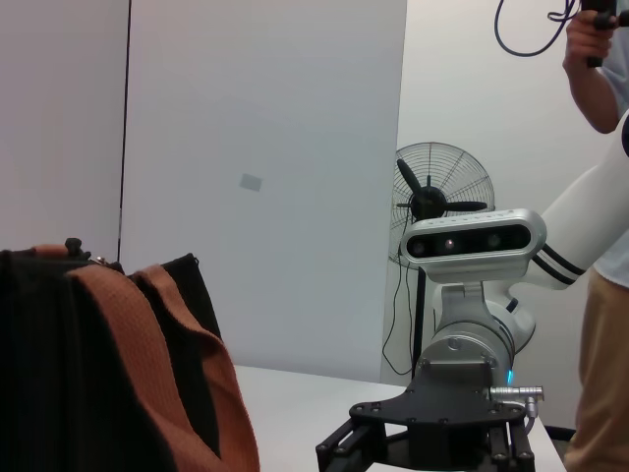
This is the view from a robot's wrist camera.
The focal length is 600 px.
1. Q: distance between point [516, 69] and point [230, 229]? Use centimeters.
197.7 centimeters
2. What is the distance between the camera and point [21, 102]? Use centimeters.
70.2 centimeters
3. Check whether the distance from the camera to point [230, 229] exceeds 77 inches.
No
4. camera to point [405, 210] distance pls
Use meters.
2.531 meters
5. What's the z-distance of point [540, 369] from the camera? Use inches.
101.2 inches
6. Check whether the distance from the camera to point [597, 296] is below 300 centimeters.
Yes
